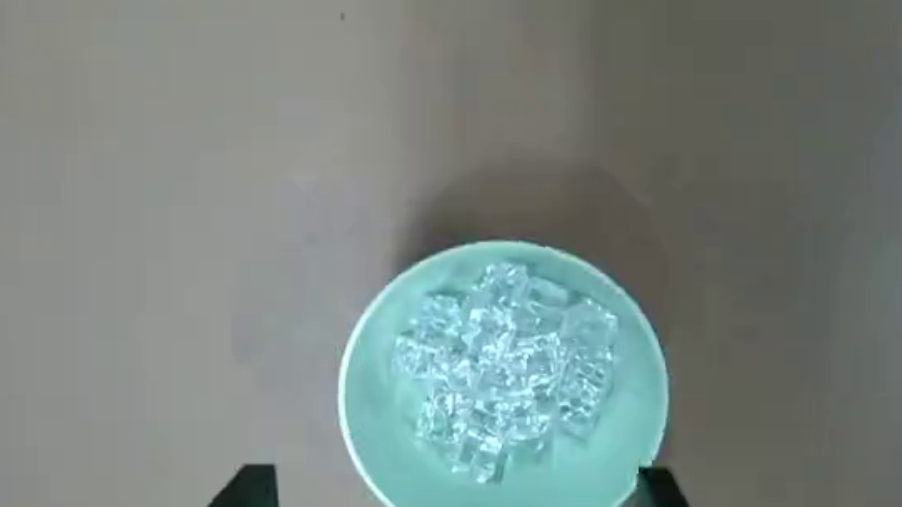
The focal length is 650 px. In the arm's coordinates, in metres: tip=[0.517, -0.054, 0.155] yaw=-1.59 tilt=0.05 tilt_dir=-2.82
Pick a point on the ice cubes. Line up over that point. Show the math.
Ice cubes: pixel (504, 362)
Spot straight below the gripper: (476, 330)
Offset right in the image ~ 0.012 m
Offset up in the image ~ -0.015 m
Image right, in the arm's axes = (cos(yaw), sin(yaw)) = (cos(-1.59), sin(-1.59)) = (-0.019, -1.000)
Image up, in the arm's axes = (-sin(yaw), cos(yaw)) = (1.000, -0.019)
Move = offset right * image right + offset up * image up = 0.012 * (-0.019, -1.000) + (-0.015) * (1.000, -0.019) = (-0.015, -0.012) m
Goal = tip + move = (0.517, -0.054) + (-0.015, -0.012) = (0.502, -0.066) m
Length of the move = sqrt((-0.015)**2 + (-0.012)**2) = 0.019 m
Lined up before moving (within 0.02 m)? 0.019 < 0.02, so yes
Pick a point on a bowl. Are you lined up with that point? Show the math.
Bowl: pixel (350, 442)
Spot straight below the gripper: (476, 330)
Offset right in the image ~ -0.052 m
Offset up in the image ~ -0.040 m
Image right, in the arm's axes = (cos(yaw), sin(yaw)) = (cos(-1.59), sin(-1.59)) = (-0.019, -1.000)
Image up, in the arm's axes = (-sin(yaw), cos(yaw)) = (1.000, -0.019)
Move = offset right * image right + offset up * image up = -0.052 * (-0.019, -1.000) + (-0.040) * (1.000, -0.019) = (-0.039, 0.053) m
Goal = tip + move = (0.517, -0.054) + (-0.039, 0.053) = (0.478, -0.001) m
Length of the move = sqrt((-0.039)**2 + 0.053**2) = 0.066 m
Lined up (within 0.02 m)? 0.066 >= 0.02, so no
